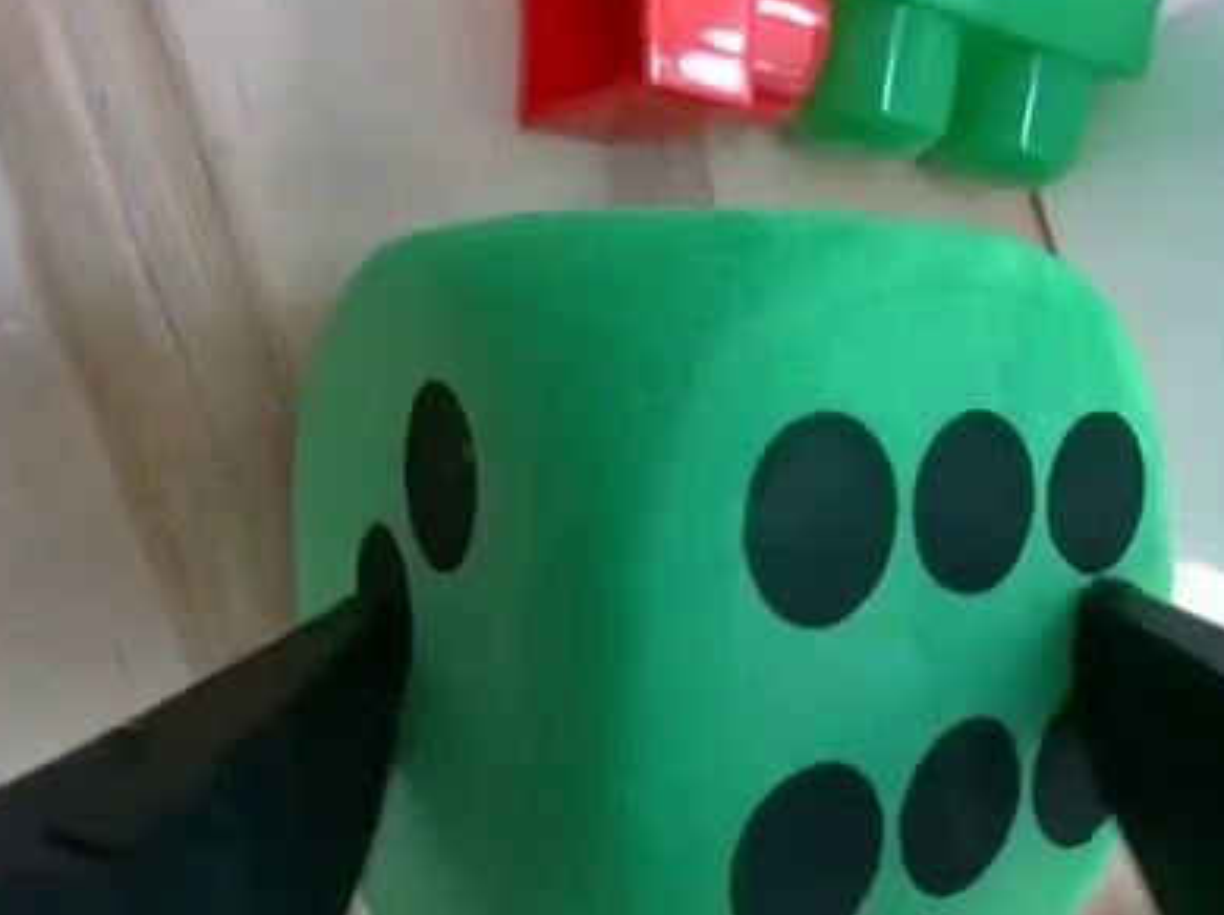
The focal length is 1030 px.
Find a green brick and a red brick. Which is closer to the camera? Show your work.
Green brick: at (980, 20), depth ≈ 15.4 cm
Red brick: at (665, 20), depth ≈ 12.7 cm
Comparison: 12.7 < 15.4
Answer: red brick
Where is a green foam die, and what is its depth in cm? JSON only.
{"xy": [728, 507], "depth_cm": 7.7}
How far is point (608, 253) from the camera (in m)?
0.08
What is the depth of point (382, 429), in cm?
10.1
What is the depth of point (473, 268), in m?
0.09
